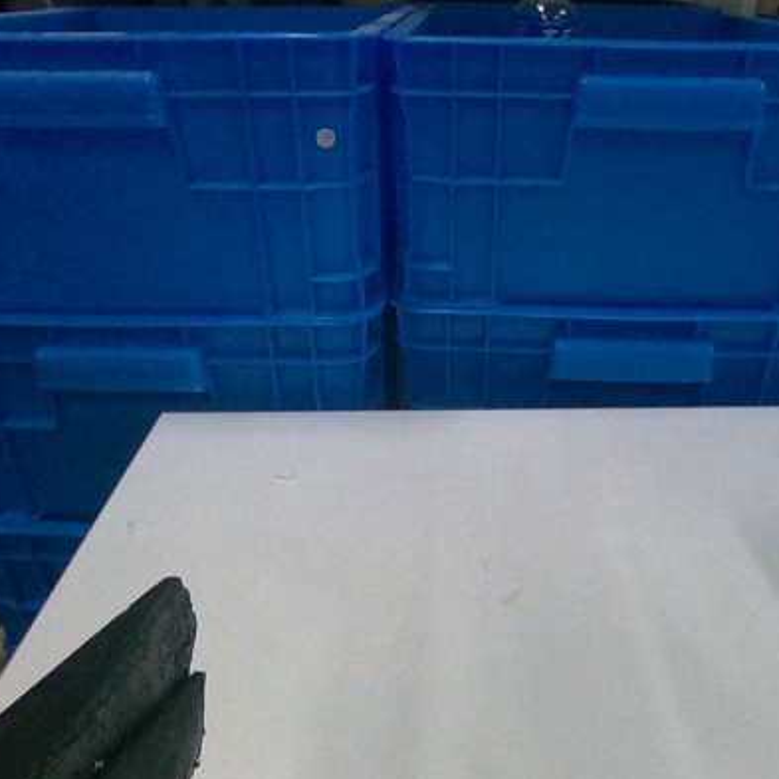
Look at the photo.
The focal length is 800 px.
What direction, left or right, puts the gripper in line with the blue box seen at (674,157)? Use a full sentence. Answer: Horizontally, the blue box seen at (674,157) is offset from the gripper to the right.
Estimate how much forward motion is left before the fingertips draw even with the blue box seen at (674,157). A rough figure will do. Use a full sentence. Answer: Looking down the gripper's axis, the fingertips are behind the blue box seen at (674,157) by 407mm.
